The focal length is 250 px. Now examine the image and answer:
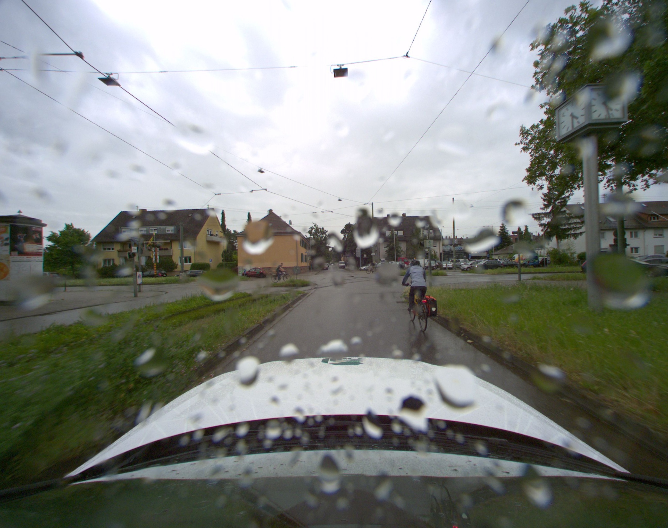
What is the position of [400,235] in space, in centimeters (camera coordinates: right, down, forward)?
(1533, -669, 6242)

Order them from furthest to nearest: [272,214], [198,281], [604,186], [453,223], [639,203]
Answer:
[639,203]
[272,214]
[453,223]
[198,281]
[604,186]

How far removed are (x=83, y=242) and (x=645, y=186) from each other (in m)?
66.4

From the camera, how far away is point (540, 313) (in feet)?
15.9

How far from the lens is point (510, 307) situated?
5.85 meters

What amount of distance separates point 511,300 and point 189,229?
51794mm

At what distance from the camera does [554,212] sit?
43360mm

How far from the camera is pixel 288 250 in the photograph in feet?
136

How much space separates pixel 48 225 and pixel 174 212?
42643mm

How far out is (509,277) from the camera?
2208 centimetres

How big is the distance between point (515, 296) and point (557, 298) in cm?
148

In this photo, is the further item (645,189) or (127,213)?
(127,213)

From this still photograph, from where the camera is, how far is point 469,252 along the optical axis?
2364 inches

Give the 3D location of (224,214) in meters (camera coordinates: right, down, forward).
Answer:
(-33.55, -13.94, 73.34)

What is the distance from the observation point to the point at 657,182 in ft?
48.7

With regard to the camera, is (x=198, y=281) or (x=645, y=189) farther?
(x=198, y=281)

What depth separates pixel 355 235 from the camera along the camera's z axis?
194ft

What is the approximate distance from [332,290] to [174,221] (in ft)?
155

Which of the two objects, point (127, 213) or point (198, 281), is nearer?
point (198, 281)

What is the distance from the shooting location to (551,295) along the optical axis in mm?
6495

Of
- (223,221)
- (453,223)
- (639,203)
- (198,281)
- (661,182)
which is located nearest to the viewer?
(661,182)

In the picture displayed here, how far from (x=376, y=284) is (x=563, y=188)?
11656mm

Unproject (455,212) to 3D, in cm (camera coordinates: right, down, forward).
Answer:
(1922, -812, 4124)
